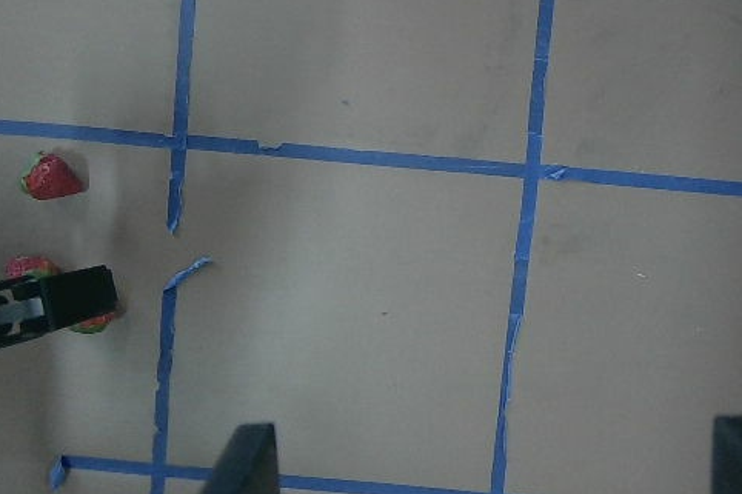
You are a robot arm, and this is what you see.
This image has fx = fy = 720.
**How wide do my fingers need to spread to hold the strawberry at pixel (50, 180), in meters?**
approximately 0.029 m

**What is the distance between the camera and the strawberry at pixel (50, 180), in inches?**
approximately 18.4 in

